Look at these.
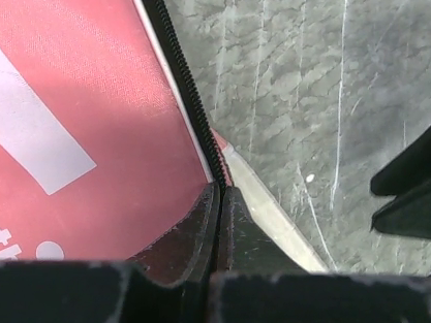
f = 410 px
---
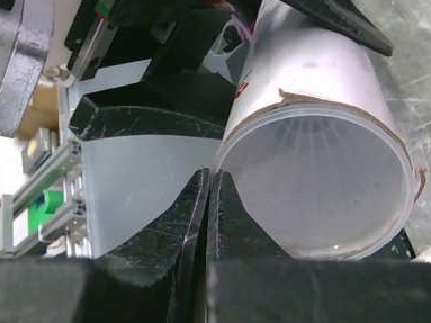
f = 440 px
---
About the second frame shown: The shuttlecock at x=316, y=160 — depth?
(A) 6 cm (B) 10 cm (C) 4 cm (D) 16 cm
D
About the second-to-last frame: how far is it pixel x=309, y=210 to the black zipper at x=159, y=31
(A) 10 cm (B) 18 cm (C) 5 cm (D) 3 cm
B
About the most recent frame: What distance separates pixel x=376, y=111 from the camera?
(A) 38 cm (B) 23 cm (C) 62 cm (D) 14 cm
D
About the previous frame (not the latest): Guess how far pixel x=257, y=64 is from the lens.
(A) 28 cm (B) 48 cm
A
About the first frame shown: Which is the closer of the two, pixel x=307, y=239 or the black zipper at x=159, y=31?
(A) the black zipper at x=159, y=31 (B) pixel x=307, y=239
A
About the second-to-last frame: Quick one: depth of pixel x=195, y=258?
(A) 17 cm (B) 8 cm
B
